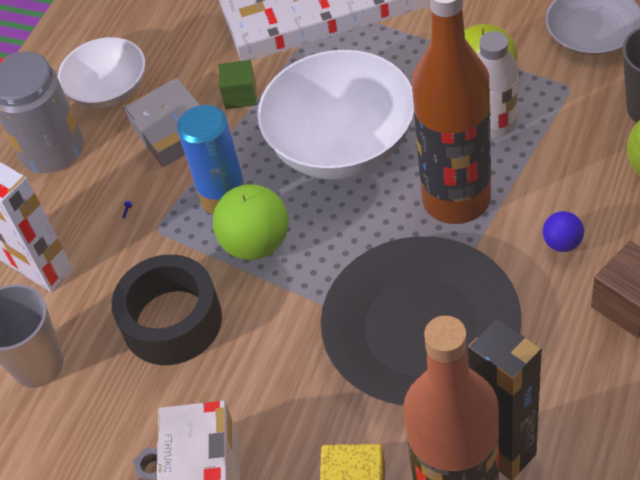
Operator: camera distance: the ball at column 563, row 231 less than the bowl at column 102, row 72?
Robot: Yes.
Operator: camera distance: the surface at column 212, row 453 less than the surface at column 450, row 257?
Robot: Yes.
Operator: camera distance: the surface at column 168, row 459 less than the surface at column 374, row 160?
Robot: Yes.
Operator: Say the depth of the surface at column 235, row 177. In m, please. Roughly is fine.
Robot: 1.3 m.
Operator: What is the depth value of the surface at column 358, row 302? In m, please. Roughly is fine.
Robot: 1.2 m.
Operator: Distance between the ball at column 563, row 231 and the bowl at column 102, row 72 please
In m, please. Roughly is fine.
Robot: 0.6 m.
